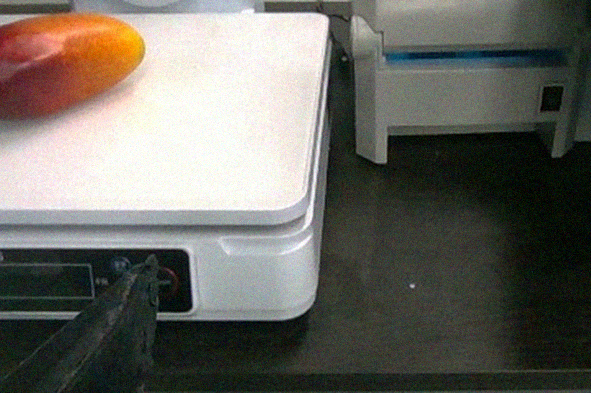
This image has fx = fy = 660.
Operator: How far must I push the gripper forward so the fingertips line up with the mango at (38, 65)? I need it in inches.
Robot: approx. 10.6 in
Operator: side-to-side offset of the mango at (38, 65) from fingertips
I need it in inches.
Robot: left: 7.7 in
